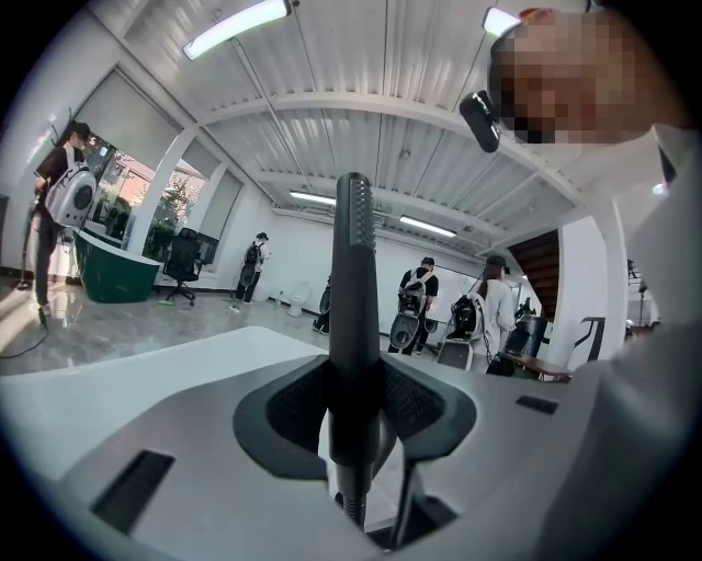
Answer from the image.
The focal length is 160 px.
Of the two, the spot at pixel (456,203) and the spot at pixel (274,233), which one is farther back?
the spot at pixel (274,233)
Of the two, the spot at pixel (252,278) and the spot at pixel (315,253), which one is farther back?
the spot at pixel (315,253)
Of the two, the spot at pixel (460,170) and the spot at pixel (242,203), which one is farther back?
the spot at pixel (242,203)
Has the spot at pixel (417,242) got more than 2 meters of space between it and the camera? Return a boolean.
true
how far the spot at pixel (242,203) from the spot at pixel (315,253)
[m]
about 2.17 meters
